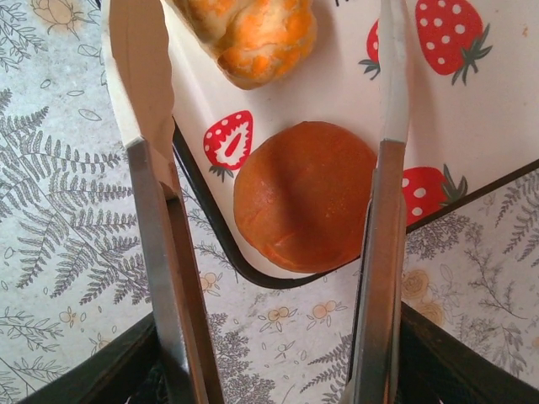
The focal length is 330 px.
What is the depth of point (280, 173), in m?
0.173
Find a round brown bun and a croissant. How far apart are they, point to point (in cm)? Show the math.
Round brown bun: pixel (303, 206), depth ≈ 17.4 cm
Croissant: pixel (253, 34), depth ≈ 15.4 cm
Offset across the image ≈ 8.5 cm
Depth offset = 17.4 − 15.4 = 2.0 cm
Total distance = √(offset across the image² + depth offset²) = √(8.5² + 2.0²) = 8.7 cm
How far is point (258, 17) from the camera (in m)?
0.151
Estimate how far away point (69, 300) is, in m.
0.213
